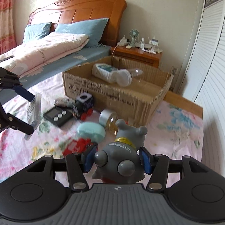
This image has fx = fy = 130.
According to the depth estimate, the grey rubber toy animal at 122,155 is 4.4 inches from the camera.
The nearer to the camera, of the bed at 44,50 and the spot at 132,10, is the bed at 44,50.
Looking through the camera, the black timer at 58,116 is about 11.5 inches away.
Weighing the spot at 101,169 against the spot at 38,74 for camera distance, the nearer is the spot at 101,169.
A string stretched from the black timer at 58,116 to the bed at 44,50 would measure 29.8 inches.
